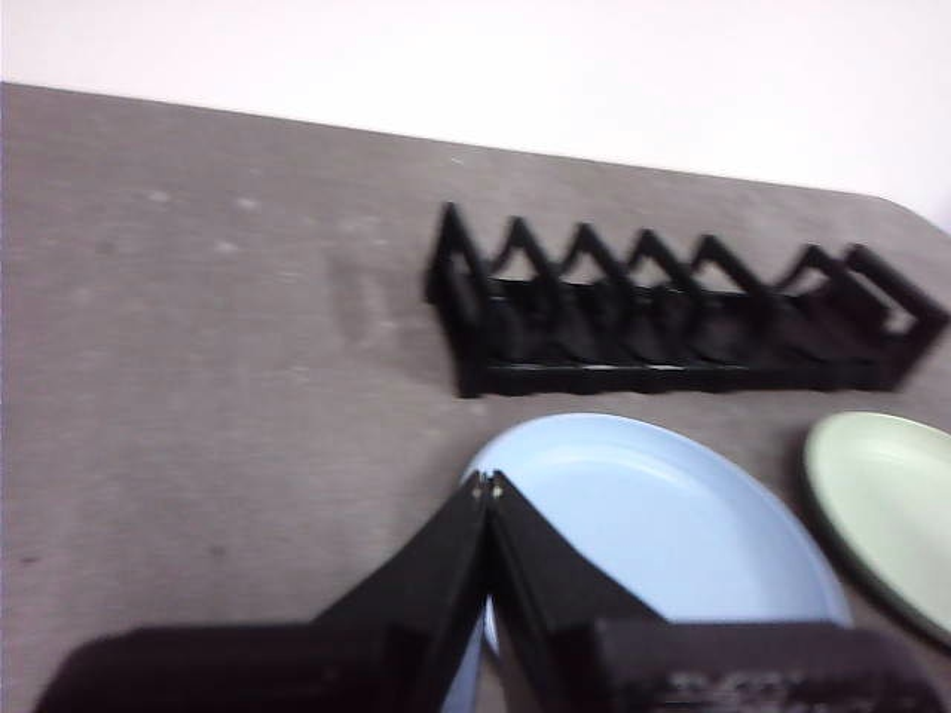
Input: Which lies nearer to the arm's fingertips, the rack at [669, 318] or the blue plate at [669, 520]?
Output: the blue plate
Input: Forward distance along the approach axis, fingertips to the green plate at [892, 507]? Round it.
Output: 11 in
Input: Give me the in-plane correction for aiming the gripper at the green plate at [892, 507]. Round it.
Output: right by 11 in, down by 7 in
